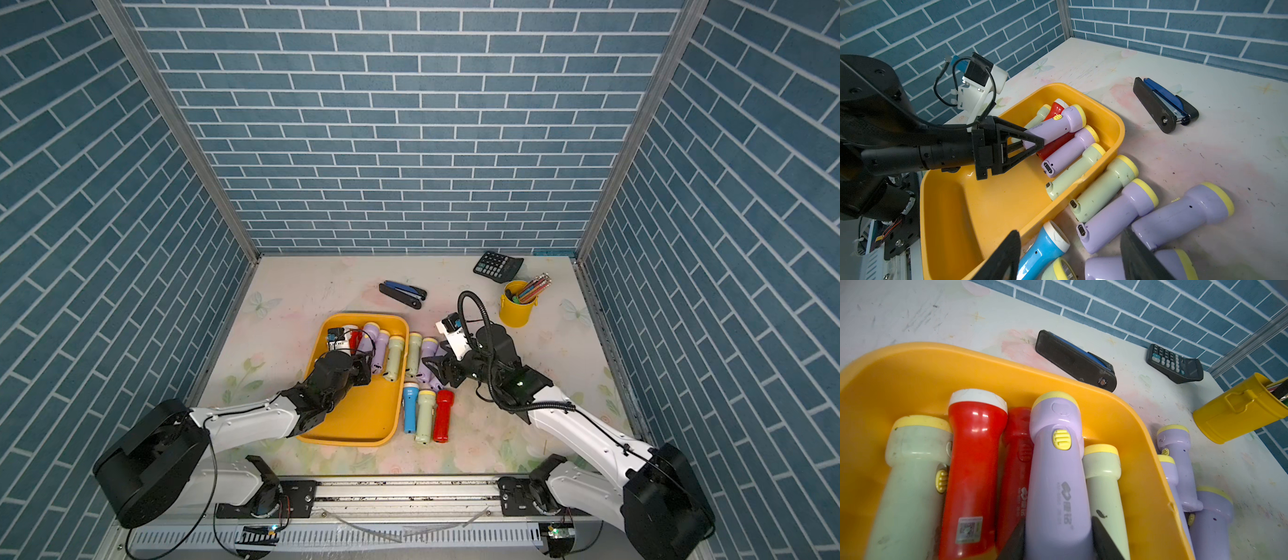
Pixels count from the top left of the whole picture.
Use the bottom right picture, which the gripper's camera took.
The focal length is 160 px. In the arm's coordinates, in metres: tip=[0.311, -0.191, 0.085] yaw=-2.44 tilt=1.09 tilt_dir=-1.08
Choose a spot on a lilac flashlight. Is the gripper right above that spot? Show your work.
Lilac flashlight: at (1055, 469)
Where the gripper would land: (1059, 518)
Offset right in the picture ≈ -0.008 m
Offset up in the picture ≈ 0.023 m
Picture right, in the arm's axes = (cos(yaw), sin(yaw)) = (cos(-2.44), sin(-2.44)) = (-0.764, -0.645)
Picture up, in the arm's axes = (-sin(yaw), cos(yaw)) = (0.645, -0.764)
Move = offset right × picture right + offset up × picture up = -0.008 × (-0.764, -0.645) + 0.023 × (0.645, -0.764) = (0.021, -0.012) m
Target = tip + move = (0.311, -0.191) + (0.021, -0.012) = (0.332, -0.203) m
Distance to move = √(0.021² + (-0.012)²) = 0.024 m
Lined up (within 0.02 m)? 0.024 ≥ 0.02, so no
